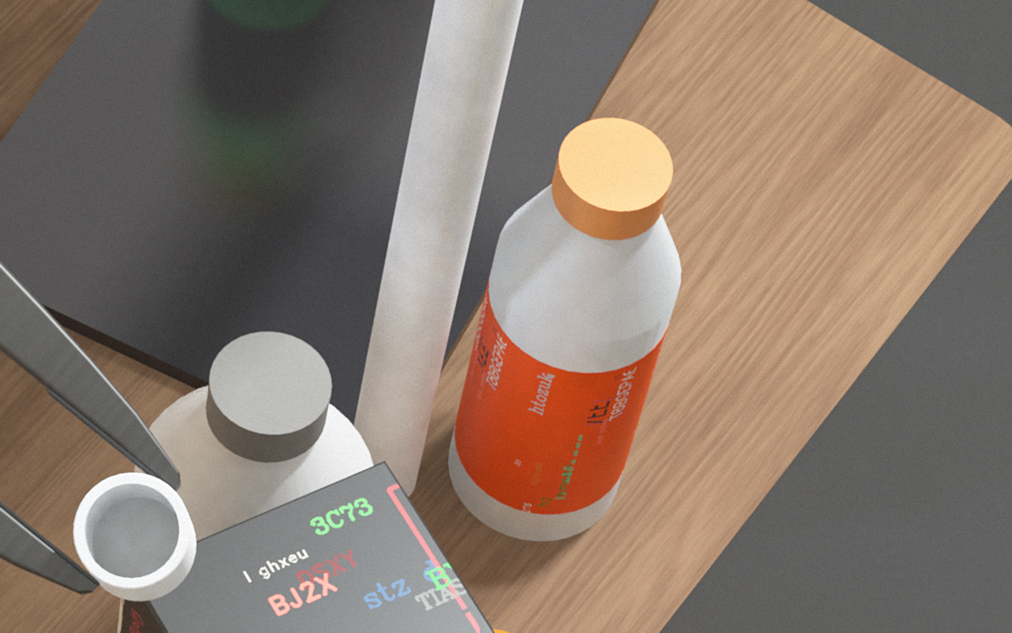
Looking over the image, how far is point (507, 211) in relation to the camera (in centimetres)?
111.7

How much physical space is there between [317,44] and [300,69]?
11mm

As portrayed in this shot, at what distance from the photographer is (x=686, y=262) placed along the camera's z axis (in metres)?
1.124

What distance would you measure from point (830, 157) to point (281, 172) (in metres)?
0.175

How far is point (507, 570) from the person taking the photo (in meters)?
1.053

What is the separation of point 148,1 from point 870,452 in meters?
0.265

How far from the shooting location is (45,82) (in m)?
1.121

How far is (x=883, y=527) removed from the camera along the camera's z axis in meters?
1.080

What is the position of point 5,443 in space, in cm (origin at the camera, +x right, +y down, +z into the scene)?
(-14.4, 3.6, 105.4)

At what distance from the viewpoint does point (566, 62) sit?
115.3 cm

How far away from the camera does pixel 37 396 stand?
41.91 inches

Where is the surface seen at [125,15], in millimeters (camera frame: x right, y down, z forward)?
(-118, -93, 1140)

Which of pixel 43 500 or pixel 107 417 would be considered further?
pixel 43 500

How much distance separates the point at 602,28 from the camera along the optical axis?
116.3cm

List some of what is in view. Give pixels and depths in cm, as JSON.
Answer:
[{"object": "bottle", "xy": [568, 338], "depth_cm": 97.5}]

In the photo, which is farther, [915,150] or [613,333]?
[915,150]

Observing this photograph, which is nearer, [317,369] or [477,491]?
[317,369]

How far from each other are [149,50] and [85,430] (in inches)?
5.37
